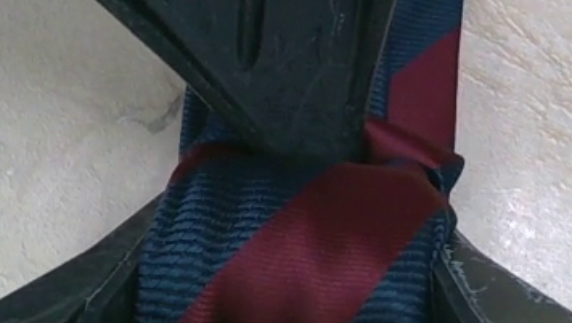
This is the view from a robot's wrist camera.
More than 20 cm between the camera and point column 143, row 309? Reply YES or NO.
NO
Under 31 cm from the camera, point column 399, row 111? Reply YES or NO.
YES
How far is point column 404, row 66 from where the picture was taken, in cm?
about 16.3 cm
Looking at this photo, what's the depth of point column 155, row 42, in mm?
about 118 mm
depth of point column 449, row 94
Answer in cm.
about 16.7 cm
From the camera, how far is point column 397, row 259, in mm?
about 109 mm
